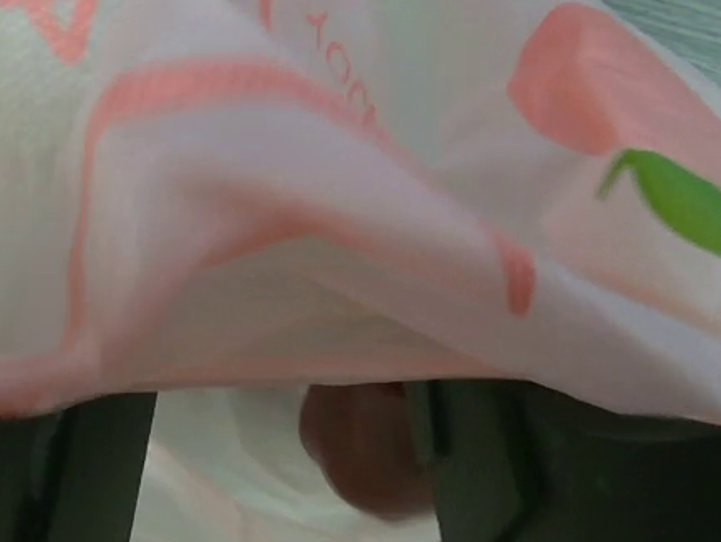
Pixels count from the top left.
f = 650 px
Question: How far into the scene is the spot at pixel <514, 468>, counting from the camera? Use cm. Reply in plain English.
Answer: About 8.4 cm.

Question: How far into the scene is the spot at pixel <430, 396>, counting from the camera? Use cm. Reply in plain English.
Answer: 13.4 cm from the camera.

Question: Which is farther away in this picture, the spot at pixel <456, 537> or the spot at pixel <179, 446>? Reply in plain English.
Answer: The spot at pixel <179, 446> sits farther back.

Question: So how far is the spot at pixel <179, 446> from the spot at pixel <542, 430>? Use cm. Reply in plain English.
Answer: approx 17.6 cm

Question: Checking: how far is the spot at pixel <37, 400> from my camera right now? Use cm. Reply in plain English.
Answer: It's about 7.9 cm away.

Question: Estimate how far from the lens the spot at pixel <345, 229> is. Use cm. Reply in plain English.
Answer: Roughly 10.6 cm.

